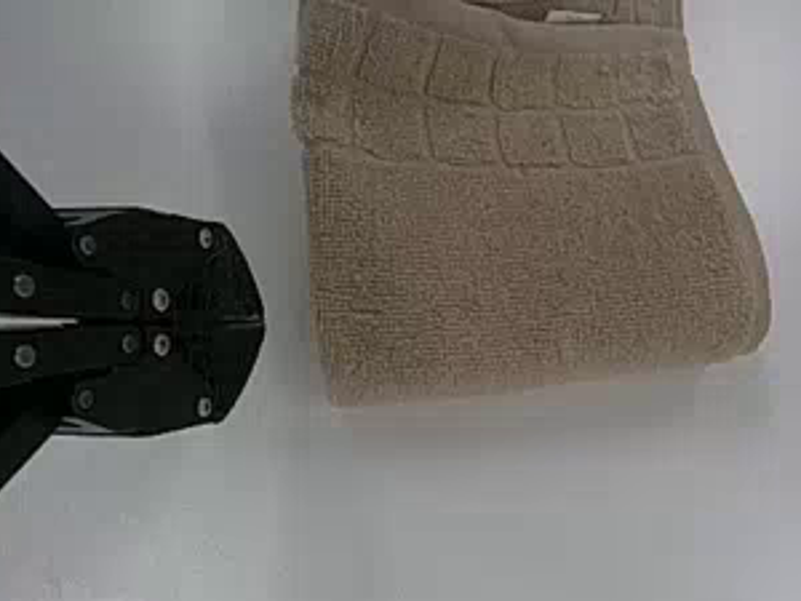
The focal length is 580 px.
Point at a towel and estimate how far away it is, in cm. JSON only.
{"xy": [524, 268], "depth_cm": 23.1}
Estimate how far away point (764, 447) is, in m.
0.251
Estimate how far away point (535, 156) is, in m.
0.249
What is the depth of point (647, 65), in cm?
26.6
